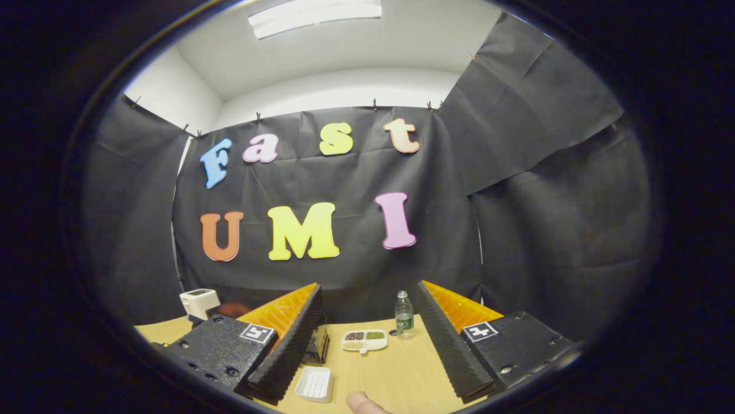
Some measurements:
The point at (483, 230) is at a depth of 34.2 inches.
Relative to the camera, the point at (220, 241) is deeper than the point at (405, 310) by 10.9 inches.
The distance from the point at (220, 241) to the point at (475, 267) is 56.3 inches.
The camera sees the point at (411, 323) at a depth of 20.5 inches.
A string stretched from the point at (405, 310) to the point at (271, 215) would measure 31.3 inches.
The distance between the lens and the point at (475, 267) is 35.0 inches.
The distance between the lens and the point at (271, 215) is 35.5 inches.
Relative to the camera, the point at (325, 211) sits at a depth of 37.2 inches.
